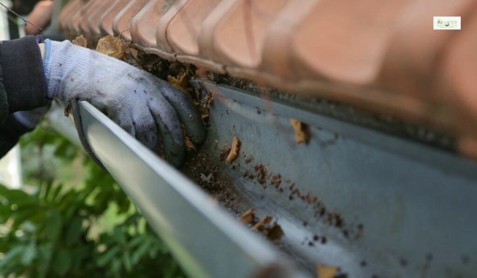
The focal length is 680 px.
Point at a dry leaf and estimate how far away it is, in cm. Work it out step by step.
Position in the image: (112, 47)
Endpoints: (98, 41), (125, 53)
Size in the image = sqrt((125 - 98)^2 + (53 - 41)^2) = 30 px
True size ≈ 3.7 cm
Depth = focal length * true size / size in the image = 680 * 3.7 / 30 = 83.9 cm
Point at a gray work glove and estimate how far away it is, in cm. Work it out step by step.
Position in the image: (123, 97)
Endpoints: (44, 52), (202, 139)
Size in the image = sqrt((202 - 44)^2 + (139 - 52)^2) = 180 px
True size ≈ 19.8 cm
Depth = focal length * true size / size in the image = 680 * 19.8 / 180 = 74.8 cm
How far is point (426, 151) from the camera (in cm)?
48.3
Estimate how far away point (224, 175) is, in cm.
67.8
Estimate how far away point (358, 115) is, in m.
0.51
